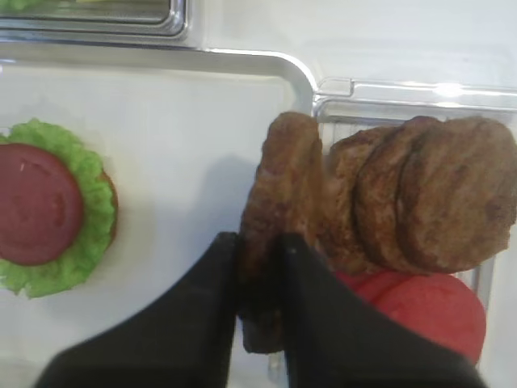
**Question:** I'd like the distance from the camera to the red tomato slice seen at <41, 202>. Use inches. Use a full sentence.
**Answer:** Seen from the camera, the red tomato slice seen at <41, 202> lies at a depth of 10.5 inches.

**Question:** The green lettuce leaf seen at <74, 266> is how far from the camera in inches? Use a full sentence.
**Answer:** Looking through the camera, the green lettuce leaf seen at <74, 266> is about 10.8 inches away.

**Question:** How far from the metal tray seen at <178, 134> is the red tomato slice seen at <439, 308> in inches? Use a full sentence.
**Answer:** The real-world distance between the red tomato slice seen at <439, 308> and the metal tray seen at <178, 134> is approximately 8.2 inches.

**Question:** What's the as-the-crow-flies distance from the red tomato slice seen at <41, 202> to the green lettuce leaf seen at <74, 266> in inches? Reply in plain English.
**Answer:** Straight-line distance, the red tomato slice seen at <41, 202> to the green lettuce leaf seen at <74, 266>: 1.9 inches.

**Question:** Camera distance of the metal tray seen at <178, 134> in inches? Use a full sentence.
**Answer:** The estimated depth of the metal tray seen at <178, 134> from the camera is 11.0 inches.

